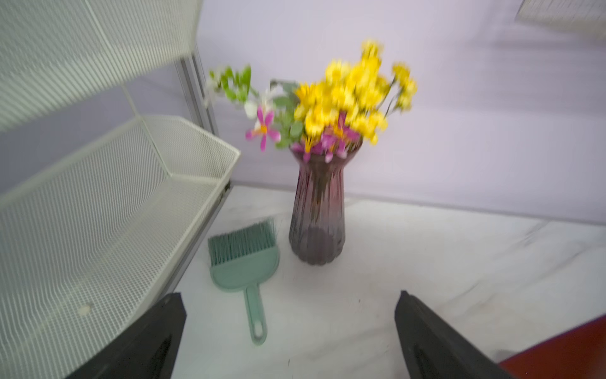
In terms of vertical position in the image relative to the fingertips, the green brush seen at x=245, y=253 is further up.
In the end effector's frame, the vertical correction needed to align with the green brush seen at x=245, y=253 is 7.5 inches down.
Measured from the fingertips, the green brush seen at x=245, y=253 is 12.5 inches away.
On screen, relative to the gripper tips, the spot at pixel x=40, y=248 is higher.
